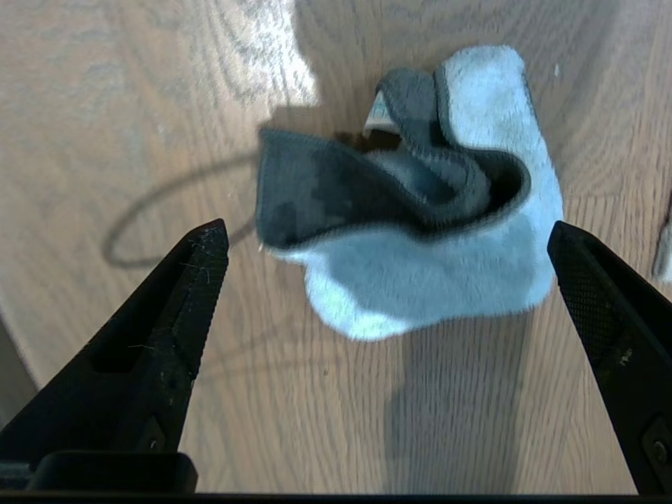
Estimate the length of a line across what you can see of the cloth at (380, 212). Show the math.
True size ≈ 13.4 cm
Opposite edges: (265, 246), (551, 163)
Size in pixels = sqrt((551 - 265)^2 + (246 - 163)^2) = 298 px
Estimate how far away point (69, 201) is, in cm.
24.5
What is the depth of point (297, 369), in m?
0.306
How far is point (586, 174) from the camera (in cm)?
23.8
